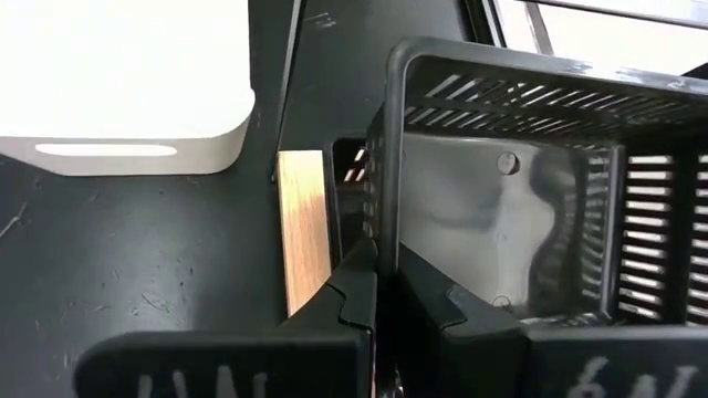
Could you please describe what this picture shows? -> The picture shows a dark, scratched surface with a white bin at the upper left, a light wooden piece near the middle, a dark slatted basket on the right, and black gripper fingers at the bottom.
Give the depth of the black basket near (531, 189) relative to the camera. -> 17.7 centimetres.
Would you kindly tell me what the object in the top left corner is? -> It is a white plastic bin or basket with a slot-shaped handle opening.
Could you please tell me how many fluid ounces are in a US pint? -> There are 16 US fluid ounces in a US pint.
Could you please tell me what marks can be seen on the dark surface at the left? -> The dark surface has light scratches and scuff marks on it.
